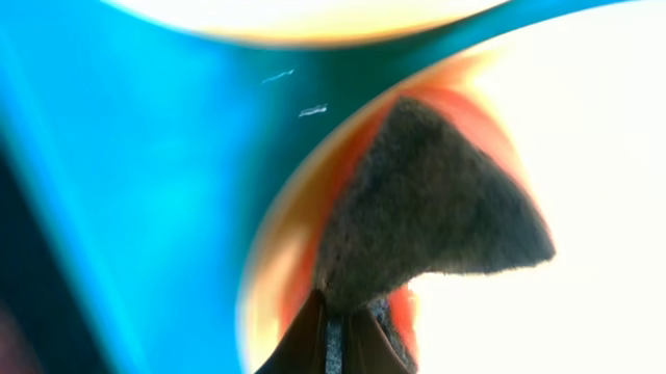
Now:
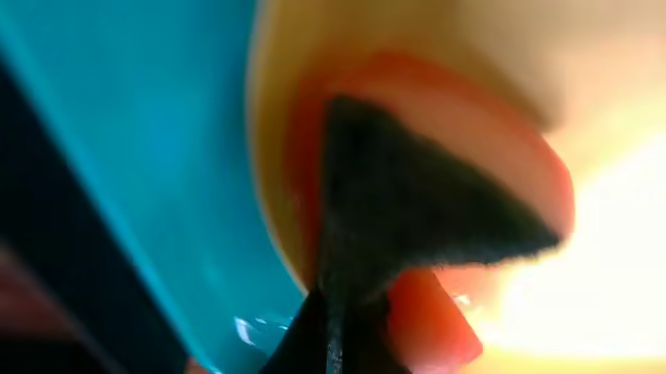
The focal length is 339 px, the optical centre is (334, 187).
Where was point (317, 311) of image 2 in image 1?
on the gripper
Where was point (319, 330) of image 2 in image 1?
on the gripper
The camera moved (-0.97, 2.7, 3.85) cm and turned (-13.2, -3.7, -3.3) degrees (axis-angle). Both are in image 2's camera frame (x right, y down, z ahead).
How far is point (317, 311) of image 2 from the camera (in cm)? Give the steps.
Same point in image 1: it moves with the camera, so can't triangulate
Estimated depth ≈ 7.8 cm
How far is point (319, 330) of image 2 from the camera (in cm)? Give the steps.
Same point in image 1: it moves with the camera, so can't triangulate
Estimated depth ≈ 7.0 cm
